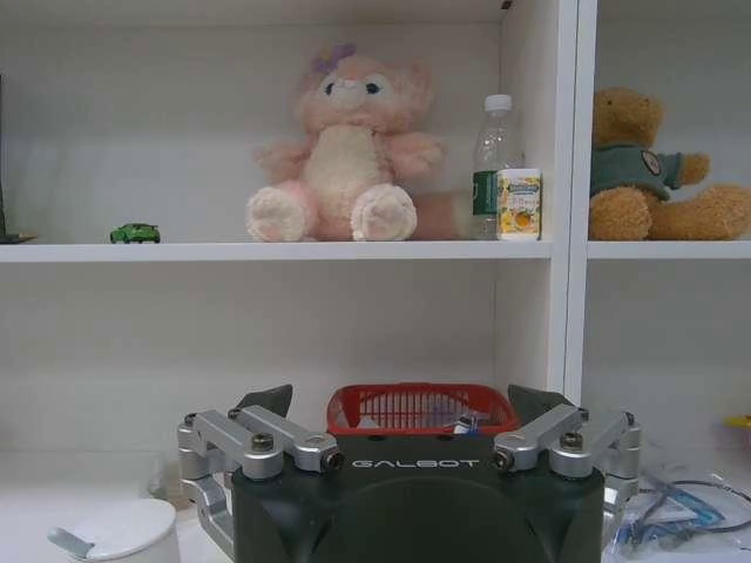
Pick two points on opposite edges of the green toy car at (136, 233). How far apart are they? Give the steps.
Real size ~ 6.2 cm
Endpoints: (110, 233), (159, 233)
Apparent size = 159 - 110 = 49 px
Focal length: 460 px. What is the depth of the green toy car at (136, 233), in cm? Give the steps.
Distance from the camera = focal length * real size / apparent size = 460 * 6.2 / 49 = 58.2 cm
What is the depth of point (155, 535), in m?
0.40
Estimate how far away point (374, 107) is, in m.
0.59
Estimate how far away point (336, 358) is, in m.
0.74
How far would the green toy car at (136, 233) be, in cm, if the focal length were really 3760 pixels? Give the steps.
Distance from the camera = focal length * real size / apparent size = 3760 * 6.2 / 49 = 475.8 cm
